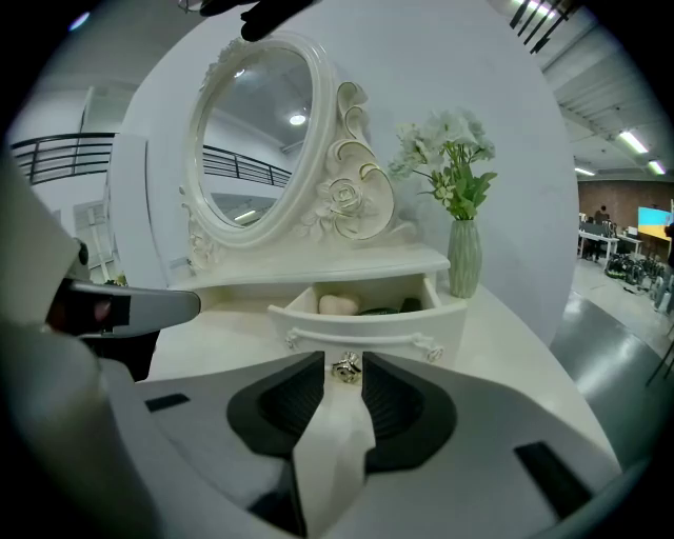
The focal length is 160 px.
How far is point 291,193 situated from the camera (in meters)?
0.282

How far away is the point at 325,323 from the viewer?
11.5 cm

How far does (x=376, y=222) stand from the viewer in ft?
0.891

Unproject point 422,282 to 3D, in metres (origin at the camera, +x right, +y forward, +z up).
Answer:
(0.095, 0.170, -0.012)

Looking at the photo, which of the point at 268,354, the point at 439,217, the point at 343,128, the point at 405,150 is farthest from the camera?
the point at 439,217

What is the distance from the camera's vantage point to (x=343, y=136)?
235 millimetres

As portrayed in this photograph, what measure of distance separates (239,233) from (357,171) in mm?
307

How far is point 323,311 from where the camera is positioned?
0.198 metres

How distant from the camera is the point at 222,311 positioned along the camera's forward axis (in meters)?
0.355

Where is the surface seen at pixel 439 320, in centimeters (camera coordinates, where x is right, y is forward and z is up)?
(7.0, 9.9, -3.4)

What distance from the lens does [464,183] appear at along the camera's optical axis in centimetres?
14.5

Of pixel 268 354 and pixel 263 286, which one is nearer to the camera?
pixel 268 354

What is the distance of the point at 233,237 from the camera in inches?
14.07

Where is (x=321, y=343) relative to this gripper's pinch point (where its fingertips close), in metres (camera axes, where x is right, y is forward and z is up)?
(-0.007, 0.013, -0.004)

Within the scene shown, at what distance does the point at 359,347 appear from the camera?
0.112 metres

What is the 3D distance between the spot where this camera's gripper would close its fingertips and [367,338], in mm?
27

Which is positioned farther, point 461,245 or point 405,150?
point 461,245

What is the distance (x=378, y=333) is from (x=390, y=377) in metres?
0.039

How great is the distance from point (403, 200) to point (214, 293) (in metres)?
0.560

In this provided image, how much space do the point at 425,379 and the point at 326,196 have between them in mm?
301

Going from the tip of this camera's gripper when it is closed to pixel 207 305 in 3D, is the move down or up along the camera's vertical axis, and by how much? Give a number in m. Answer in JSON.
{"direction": "down", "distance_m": 0.048}

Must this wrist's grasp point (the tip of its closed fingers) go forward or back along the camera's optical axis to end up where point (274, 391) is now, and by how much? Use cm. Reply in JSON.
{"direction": "back", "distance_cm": 4.9}

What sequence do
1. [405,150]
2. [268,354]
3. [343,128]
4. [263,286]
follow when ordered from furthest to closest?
1. [263,286]
2. [343,128]
3. [268,354]
4. [405,150]

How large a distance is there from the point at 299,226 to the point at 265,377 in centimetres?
29.5

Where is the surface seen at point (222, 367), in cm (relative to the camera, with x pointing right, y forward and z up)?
(-16.2, 17.0, -13.3)

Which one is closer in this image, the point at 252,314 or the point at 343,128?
the point at 343,128

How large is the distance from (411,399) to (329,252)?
279mm
